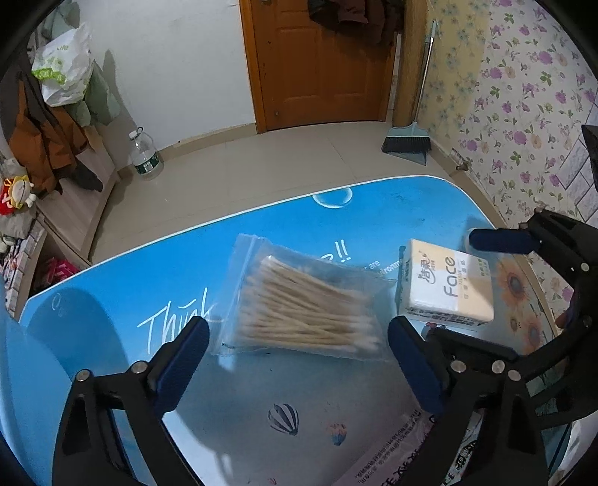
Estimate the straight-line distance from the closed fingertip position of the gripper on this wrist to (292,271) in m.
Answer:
0.025

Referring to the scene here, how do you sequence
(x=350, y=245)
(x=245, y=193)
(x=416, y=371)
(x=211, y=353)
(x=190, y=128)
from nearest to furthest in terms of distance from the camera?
(x=416, y=371)
(x=211, y=353)
(x=350, y=245)
(x=245, y=193)
(x=190, y=128)

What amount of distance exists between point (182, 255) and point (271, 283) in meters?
0.080

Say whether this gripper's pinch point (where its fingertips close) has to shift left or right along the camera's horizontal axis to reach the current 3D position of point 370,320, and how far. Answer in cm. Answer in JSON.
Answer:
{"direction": "right", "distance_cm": 3.4}

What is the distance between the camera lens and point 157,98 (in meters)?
0.881

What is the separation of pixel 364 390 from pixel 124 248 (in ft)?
3.802

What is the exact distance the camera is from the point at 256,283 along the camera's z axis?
12.7 centimetres

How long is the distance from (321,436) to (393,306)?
0.086 m

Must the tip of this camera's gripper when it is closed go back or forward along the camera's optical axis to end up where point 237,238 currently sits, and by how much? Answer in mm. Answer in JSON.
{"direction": "forward", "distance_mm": 27}

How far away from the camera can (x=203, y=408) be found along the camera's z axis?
98 mm

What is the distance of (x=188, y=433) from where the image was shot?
87 millimetres

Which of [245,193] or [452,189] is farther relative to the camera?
[245,193]

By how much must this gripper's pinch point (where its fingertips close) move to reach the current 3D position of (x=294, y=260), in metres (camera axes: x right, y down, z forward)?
(-0.002, -0.031, 0.002)

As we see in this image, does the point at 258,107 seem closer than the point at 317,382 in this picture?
No

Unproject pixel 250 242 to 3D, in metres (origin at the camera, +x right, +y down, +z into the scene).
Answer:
(-0.032, -0.007, 0.152)

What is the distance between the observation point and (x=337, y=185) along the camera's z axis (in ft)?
3.288

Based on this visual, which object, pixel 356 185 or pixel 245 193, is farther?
pixel 245 193

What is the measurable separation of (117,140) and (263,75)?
0.961 meters

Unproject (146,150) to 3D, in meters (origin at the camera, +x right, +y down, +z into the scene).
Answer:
(-0.890, -0.601, 1.037)

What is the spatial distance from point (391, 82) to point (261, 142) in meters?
0.958

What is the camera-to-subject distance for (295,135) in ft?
4.139

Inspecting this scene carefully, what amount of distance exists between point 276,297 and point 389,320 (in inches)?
2.64

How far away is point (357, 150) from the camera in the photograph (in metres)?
1.159

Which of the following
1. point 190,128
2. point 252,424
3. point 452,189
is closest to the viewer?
point 252,424

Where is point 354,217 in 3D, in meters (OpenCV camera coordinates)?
(0.043, -0.027, 0.170)

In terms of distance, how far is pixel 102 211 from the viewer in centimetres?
98.0

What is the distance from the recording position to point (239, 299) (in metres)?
0.133
